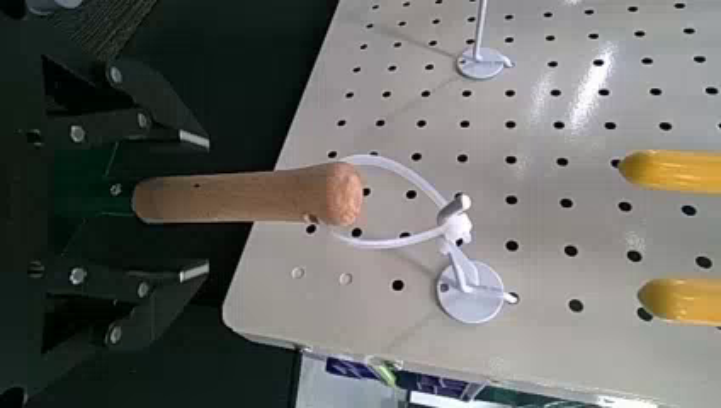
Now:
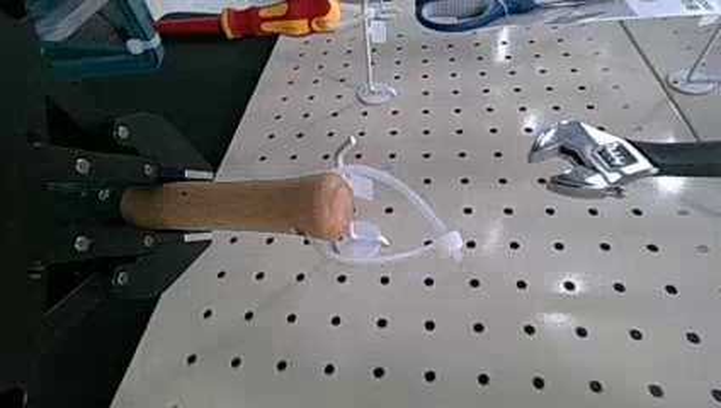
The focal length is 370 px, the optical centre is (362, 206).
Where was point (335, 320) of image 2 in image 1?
[463, 125]
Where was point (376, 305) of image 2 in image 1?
[503, 111]
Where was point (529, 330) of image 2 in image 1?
[664, 129]
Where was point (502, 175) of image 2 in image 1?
[632, 5]
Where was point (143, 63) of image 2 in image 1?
out of view
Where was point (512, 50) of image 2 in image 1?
out of view
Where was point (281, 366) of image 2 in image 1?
[415, 158]
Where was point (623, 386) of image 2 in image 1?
out of view
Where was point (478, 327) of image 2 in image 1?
[608, 127]
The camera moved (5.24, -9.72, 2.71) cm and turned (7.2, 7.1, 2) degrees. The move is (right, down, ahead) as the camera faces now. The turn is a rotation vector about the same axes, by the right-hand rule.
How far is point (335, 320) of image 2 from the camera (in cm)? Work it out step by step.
Same point in image 1: (463, 125)
Lens distortion: small
Corrected for the turn = (463, 125) rotated by (-7.2, -7.1, -2) degrees = (412, 172)
Disparity in y = 172 - 320 = -148 px
Pixels from centre = 172 - 206 = -34 px
Depth = (focal length * move down - pixels from centre * move ahead) / disparity = (370 * (-9.72) - (-34) * 2.71) / (-148) = (-3596.4 - (-92.14)) / (-148) = -3504.26 / (-148) = 23.7 cm
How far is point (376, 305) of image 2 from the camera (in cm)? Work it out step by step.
Same point in image 1: (503, 111)
Lens distortion: small
Corrected for the turn = (503, 111) rotated by (-7.2, -7.1, -2) degrees = (448, 158)
Disparity in y = 158 - 305 = -147 px
Pixels from centre = 158 - 206 = -48 px
Depth = (focal length * move down - pixels from centre * move ahead) / disparity = (370 * (-9.72) - (-48) * 2.71) / (-147) = (-3596.4 - (-130.08)) / (-147) = -3466.32 / (-147) = 23.6 cm
